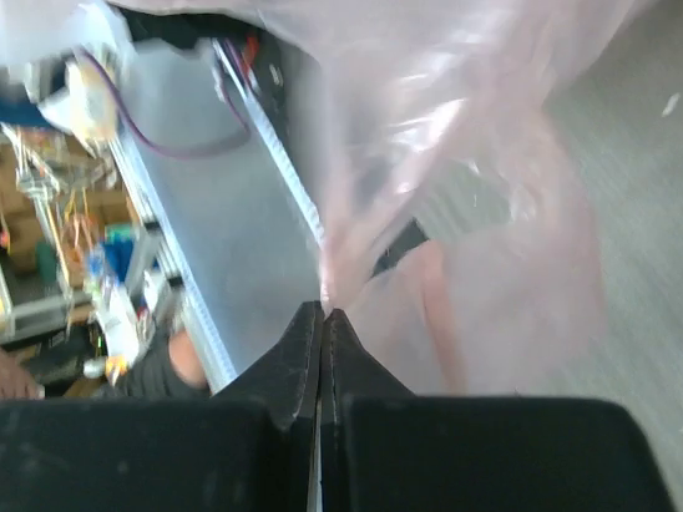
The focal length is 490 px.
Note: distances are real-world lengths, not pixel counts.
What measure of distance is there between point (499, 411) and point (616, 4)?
30.5 centimetres

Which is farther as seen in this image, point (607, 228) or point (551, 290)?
point (551, 290)

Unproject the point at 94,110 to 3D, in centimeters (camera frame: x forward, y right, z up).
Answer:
(87.7, -45.3, 26.7)

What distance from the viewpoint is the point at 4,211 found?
3.48 metres

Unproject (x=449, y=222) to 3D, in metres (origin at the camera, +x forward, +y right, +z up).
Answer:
(0.388, 0.085, 0.027)

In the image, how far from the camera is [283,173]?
1.772 feet

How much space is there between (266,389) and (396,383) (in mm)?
23

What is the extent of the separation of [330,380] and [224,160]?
0.59 m

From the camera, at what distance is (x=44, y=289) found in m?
3.62

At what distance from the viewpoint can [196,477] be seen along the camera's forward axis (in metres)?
0.03

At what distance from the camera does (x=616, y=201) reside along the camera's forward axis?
29.1 cm

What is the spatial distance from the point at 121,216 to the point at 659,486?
354.8 cm

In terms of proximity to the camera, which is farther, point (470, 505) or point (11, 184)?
point (11, 184)

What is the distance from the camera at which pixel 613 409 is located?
35 mm

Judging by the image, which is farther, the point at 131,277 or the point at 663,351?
the point at 131,277

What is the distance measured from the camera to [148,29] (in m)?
0.42

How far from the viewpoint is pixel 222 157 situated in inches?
25.29
